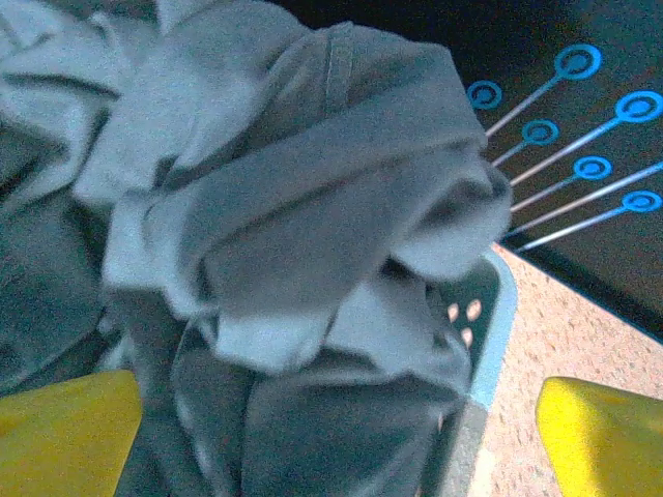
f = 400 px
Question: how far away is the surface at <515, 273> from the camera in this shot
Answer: Approximately 11.3 in.

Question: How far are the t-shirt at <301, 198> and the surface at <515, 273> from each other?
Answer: Approximately 9.4 in.

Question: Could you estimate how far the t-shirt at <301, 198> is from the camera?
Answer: Approximately 3.8 in.

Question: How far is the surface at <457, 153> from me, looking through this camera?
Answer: Approximately 4.1 in.

